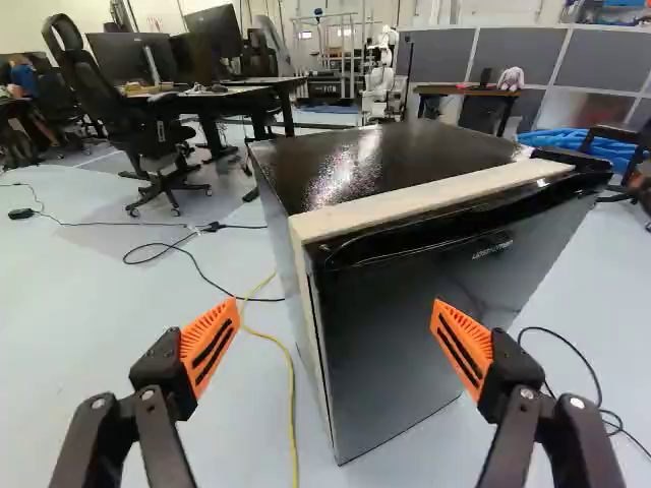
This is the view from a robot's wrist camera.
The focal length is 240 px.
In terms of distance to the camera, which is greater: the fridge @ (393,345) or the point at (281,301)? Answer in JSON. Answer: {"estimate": "point at (281,301)"}
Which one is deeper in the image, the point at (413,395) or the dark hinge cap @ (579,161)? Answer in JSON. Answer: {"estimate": "point at (413,395)"}
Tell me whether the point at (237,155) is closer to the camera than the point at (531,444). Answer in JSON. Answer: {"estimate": false}
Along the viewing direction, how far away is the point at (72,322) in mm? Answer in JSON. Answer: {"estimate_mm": 1138}
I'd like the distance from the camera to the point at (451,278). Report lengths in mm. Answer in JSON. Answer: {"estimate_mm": 312}
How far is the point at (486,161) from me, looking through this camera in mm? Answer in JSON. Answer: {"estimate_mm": 379}
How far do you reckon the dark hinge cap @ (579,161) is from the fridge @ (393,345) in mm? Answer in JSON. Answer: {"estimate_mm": 393}
